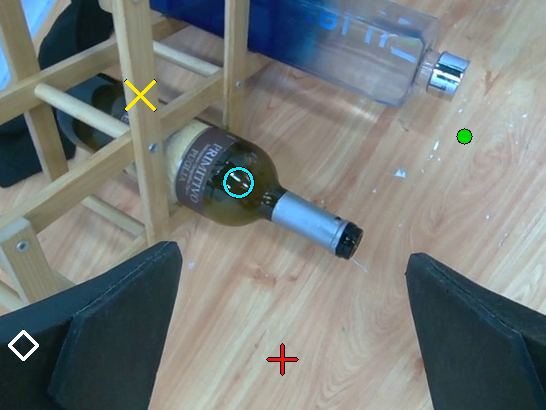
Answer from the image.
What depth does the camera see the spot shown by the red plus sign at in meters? Roughly 0.429 m
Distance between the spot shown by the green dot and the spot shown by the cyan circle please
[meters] Roughly 0.212 m
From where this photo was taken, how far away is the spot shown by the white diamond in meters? Roughly 0.068 m
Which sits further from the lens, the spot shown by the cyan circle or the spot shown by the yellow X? The spot shown by the cyan circle
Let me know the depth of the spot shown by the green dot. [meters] Roughly 0.392 m
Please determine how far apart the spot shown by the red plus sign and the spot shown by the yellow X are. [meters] Roughly 0.282 m
